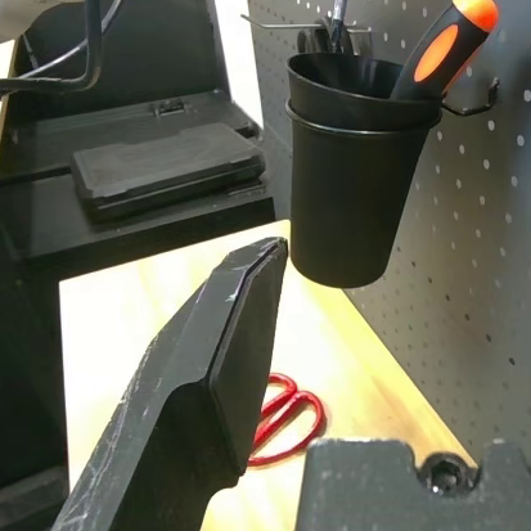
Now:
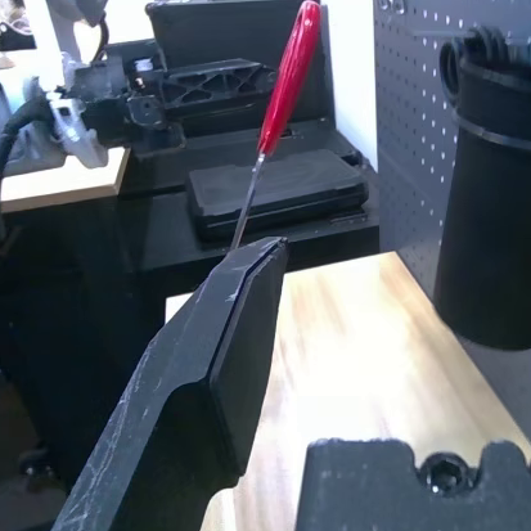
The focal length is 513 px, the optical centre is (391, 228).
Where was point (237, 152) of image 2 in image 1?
[124, 129]
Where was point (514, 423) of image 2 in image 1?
[392, 358]
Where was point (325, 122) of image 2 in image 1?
[219, 94]
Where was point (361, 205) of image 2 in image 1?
[259, 176]
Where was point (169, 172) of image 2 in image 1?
[51, 154]
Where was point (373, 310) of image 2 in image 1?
hidden
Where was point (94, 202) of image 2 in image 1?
out of view
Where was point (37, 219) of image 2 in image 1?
out of view
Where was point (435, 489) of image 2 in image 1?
on the gripper
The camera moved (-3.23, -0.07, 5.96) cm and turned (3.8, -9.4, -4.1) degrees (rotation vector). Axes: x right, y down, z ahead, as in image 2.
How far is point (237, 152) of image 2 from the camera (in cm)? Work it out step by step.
Match in image 1: (124, 129)
Lens distortion: small
Corrected for the turn = (124, 129) rotated by (-3.8, 9.4, 4.1) degrees = (231, 155)
Shift in x = 231 - 237 = -6 px, too small to triangulate
Depth: about 131.1 cm
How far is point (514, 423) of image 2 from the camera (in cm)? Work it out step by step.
Match in image 1: (392, 358)
Lens distortion: small
Corrected for the turn = (392, 358) rotated by (-3.8, 9.4, 4.1) degrees = (467, 400)
Shift in x = 467 - 514 = -47 px
Pixels from centre = 467 - 391 = 76 px
Depth = (focal length * move right - pixels from centre * move ahead) / shift = (513 * (-3.23) - 76 * 5.96) / (-47) = (-1656.99 - 452.96) / (-47) = -2109.95 / (-47) = 44.9 cm
